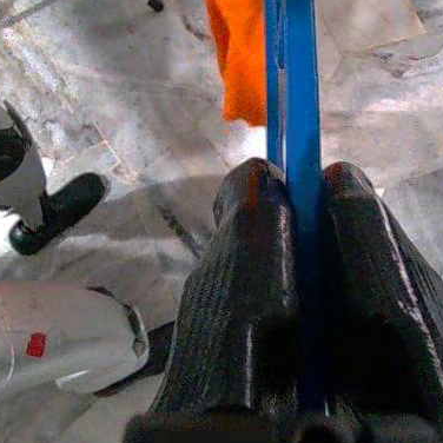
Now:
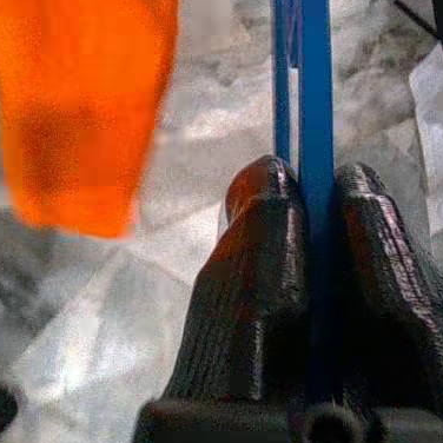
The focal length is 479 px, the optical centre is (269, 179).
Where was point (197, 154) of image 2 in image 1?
[364, 141]
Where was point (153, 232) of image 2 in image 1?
hidden
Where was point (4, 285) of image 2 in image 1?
[194, 239]
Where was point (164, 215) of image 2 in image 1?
hidden
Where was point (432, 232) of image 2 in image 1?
out of view
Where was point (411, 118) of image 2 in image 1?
out of view
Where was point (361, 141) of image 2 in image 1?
out of view
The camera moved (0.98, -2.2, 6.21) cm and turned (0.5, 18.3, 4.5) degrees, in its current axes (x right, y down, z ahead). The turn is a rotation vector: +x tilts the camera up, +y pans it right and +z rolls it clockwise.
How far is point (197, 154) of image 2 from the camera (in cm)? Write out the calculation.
Match in image 1: (364, 141)
Lens distortion: small
Corrected for the turn = (364, 141) rotated by (-0.5, -18.3, -4.5) degrees = (207, 144)
Shift in x = 207 − 197 = 10 px
Pixels from centre = 207 − 269 = -62 px
Depth = (focal length × move right − pixels from centre × move ahead) ÷ shift = (479 × 0.98 − (-62) × 6.21) ÷ 10 = (469.42 − (-385.02)) ÷ 10 = 854.44 ÷ 10 = 85.4 cm
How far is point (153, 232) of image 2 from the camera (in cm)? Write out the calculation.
Match in image 1: hidden, so can't triangulate
Depth by eye ≈ 78.8 cm
